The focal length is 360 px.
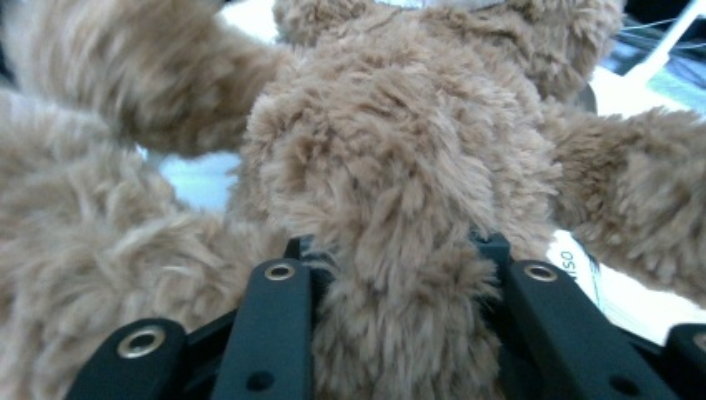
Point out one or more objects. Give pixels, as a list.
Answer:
- teddy bear (392, 207)

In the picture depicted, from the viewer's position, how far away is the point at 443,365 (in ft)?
0.228

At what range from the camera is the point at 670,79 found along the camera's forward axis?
1.416 metres

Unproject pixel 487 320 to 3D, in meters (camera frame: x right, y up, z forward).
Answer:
(0.027, -0.025, 0.073)

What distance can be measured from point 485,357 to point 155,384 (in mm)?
57

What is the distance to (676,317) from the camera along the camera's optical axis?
0.251 m

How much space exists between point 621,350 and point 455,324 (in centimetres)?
2.7

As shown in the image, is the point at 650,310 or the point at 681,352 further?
the point at 650,310

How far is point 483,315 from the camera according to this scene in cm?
7.3

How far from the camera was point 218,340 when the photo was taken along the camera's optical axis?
0.067 meters

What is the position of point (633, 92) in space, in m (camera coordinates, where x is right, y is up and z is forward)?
(0.322, 0.122, 0.411)

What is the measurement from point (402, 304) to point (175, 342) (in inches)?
1.59

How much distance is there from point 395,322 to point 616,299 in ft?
0.865

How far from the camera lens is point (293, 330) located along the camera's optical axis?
0.057 m

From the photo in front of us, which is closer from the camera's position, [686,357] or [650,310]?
[686,357]

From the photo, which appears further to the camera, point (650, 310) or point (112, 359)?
point (650, 310)

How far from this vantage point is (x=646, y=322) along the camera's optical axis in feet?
0.813

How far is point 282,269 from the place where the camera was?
0.241 ft
